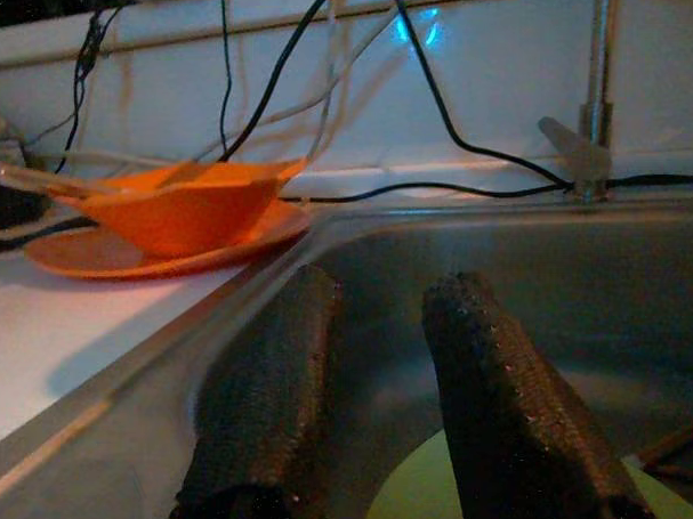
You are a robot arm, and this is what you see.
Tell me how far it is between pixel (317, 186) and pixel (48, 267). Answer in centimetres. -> ~29.1 centimetres
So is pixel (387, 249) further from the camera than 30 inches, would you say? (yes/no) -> No
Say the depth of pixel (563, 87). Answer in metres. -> ~0.451 metres
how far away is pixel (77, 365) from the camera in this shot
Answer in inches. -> ~8.4 inches
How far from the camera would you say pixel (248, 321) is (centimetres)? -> ~26.2 centimetres
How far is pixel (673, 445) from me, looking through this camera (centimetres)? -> ~35.9 centimetres
